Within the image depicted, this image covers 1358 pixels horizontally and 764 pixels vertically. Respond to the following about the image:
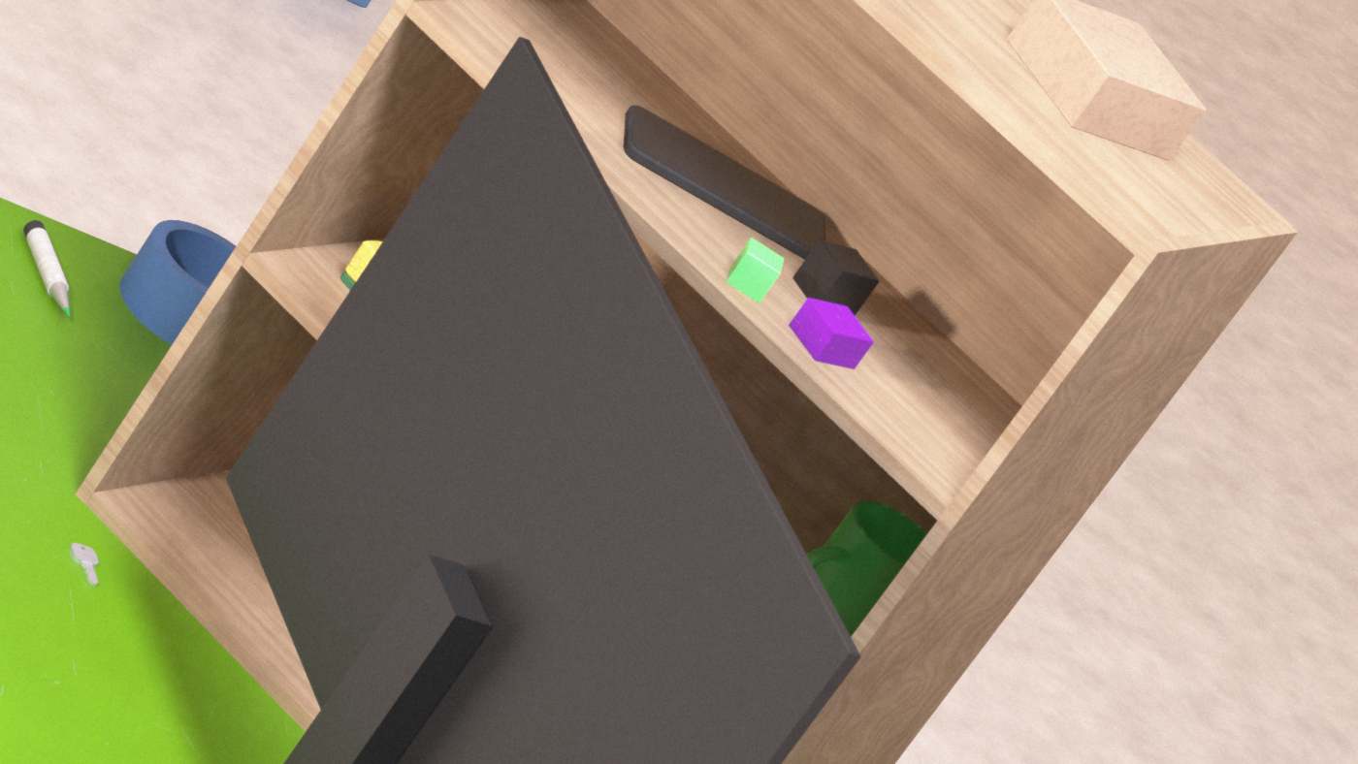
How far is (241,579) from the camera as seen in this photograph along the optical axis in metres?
3.293

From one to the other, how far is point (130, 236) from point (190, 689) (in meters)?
1.989

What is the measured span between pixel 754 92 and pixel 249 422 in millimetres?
428

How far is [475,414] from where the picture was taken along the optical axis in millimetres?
2909

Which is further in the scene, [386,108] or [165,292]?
[165,292]

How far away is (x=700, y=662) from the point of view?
2.665 metres

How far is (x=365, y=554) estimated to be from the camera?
2965 millimetres

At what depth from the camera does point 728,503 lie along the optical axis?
8.804ft

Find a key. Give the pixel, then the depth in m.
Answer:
(85, 560), 3.213 m

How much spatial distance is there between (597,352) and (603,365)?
12 millimetres

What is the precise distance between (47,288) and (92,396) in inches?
4.54

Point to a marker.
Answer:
[48,263]

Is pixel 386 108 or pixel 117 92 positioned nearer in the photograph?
pixel 386 108

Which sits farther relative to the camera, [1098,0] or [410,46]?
[1098,0]

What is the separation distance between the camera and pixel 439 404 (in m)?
2.943

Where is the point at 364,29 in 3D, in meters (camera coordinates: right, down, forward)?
(-0.371, -0.416, 5.883)

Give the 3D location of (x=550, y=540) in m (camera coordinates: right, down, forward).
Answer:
(-0.072, 0.089, 2.811)

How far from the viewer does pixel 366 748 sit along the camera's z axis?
2.860 meters

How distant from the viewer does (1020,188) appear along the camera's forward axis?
3.133 m
